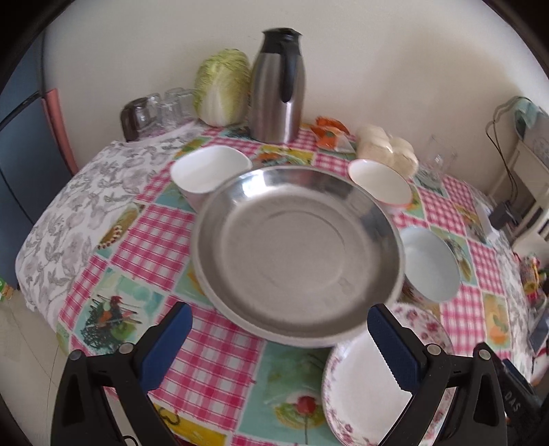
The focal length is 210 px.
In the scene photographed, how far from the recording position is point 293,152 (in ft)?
1.39

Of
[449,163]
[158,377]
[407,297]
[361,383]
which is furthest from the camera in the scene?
[449,163]

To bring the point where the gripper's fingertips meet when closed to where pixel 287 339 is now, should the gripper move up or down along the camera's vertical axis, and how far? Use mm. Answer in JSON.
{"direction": "down", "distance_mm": 41}

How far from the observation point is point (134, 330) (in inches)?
7.47

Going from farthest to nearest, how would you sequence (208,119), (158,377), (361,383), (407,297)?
(208,119)
(407,297)
(361,383)
(158,377)

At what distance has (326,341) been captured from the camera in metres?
0.15

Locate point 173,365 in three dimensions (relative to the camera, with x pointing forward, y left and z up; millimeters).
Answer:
(175, 111, -131)

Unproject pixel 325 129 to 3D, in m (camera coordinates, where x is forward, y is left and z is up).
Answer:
(0.424, -0.108, 0.256)

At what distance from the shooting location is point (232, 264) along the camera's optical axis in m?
0.22

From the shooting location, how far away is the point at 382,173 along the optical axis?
32.6cm

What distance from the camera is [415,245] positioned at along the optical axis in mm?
254

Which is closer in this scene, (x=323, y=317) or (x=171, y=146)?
(x=323, y=317)

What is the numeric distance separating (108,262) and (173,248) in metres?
0.11

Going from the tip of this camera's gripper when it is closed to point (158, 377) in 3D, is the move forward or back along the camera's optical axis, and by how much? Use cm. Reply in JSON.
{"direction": "back", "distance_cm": 7.0}

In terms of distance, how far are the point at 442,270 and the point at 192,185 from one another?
16.00 inches

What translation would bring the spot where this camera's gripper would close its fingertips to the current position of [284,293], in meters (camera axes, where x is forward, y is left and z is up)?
(0.079, -0.007, -0.018)

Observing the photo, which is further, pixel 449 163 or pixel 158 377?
pixel 449 163

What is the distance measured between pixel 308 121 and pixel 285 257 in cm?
51.0

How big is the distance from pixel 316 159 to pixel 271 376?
0.39 meters

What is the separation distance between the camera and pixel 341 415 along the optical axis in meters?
0.15

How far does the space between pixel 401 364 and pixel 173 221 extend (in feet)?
1.04

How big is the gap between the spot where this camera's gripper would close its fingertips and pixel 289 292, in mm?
83

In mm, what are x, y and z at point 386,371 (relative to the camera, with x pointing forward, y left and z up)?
(181, -122, -146)

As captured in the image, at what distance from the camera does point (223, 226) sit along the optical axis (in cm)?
24.3

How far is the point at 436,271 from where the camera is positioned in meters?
0.23

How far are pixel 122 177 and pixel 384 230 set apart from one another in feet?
1.63

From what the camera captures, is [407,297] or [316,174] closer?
[407,297]
